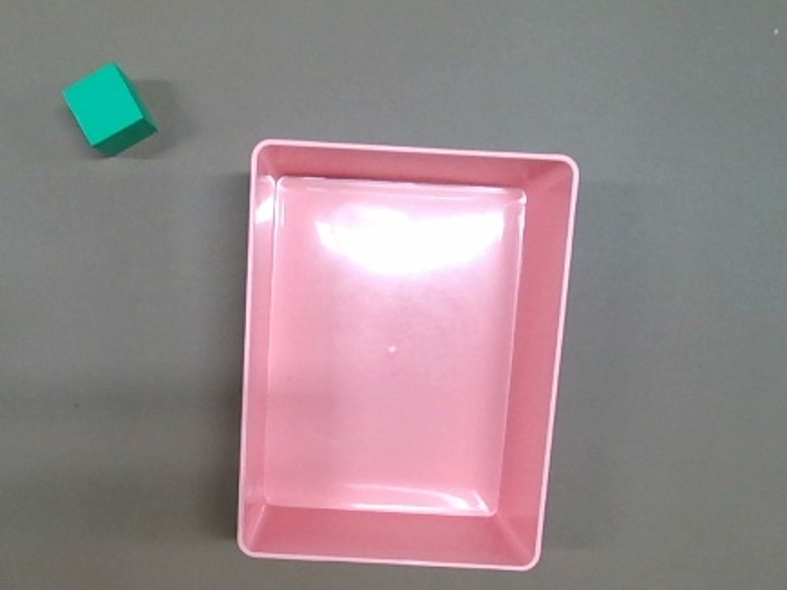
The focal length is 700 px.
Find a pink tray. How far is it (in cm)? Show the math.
Position in the image: (536, 350)
Endpoints: (393, 564), (415, 148)
Span in pixels = √((415 − 393)² + (564 − 148)²) = 417 px
True span ≈ 32.4 cm
Depth = focal length × true span ÷ span in pixels = 700 × 32.4 ÷ 417 = 54.4 cm
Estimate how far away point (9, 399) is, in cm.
64.2
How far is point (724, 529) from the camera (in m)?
0.649
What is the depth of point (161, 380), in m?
0.637
